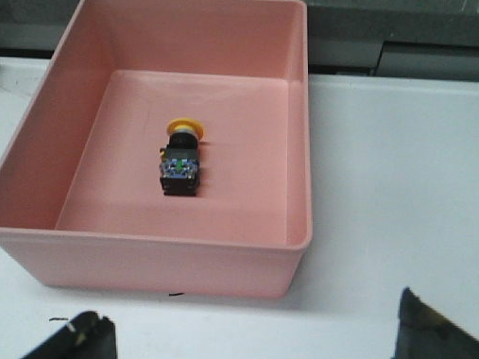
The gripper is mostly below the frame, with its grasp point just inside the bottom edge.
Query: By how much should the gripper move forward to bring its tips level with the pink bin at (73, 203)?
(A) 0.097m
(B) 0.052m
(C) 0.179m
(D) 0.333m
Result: D
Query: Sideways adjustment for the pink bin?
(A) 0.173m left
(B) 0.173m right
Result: A
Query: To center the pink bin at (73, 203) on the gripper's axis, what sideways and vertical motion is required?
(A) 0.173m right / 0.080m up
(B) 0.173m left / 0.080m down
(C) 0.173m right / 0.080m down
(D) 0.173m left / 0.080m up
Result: B
